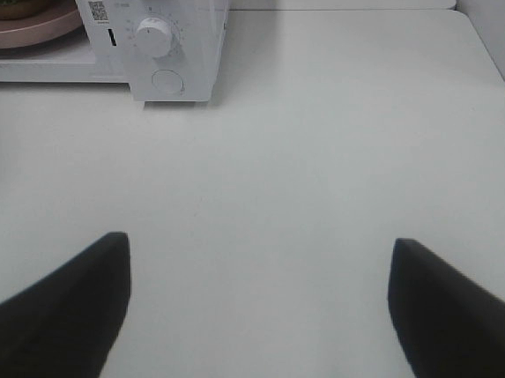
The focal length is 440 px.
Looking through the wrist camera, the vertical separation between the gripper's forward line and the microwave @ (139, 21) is 1.6 inches up.
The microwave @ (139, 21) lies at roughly 17.5 inches from the camera.
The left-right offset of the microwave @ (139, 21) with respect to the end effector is 4.8 inches to the left.
